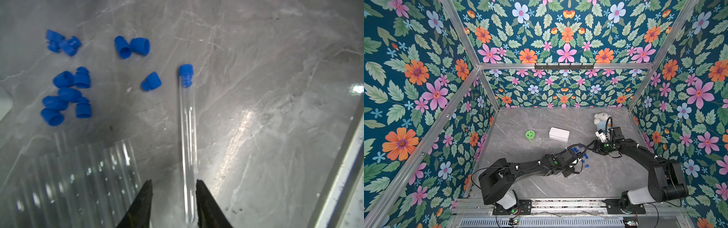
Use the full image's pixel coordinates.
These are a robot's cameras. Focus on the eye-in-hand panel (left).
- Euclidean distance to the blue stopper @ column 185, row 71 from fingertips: 4.0 inches
